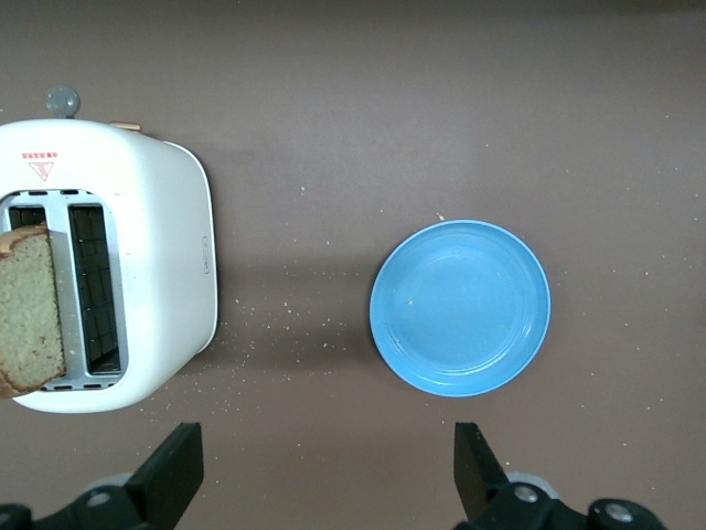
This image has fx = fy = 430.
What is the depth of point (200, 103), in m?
0.447
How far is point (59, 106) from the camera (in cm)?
43.7
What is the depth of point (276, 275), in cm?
47.8
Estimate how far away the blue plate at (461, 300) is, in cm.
48.1
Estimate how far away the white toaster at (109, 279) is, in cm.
31.8
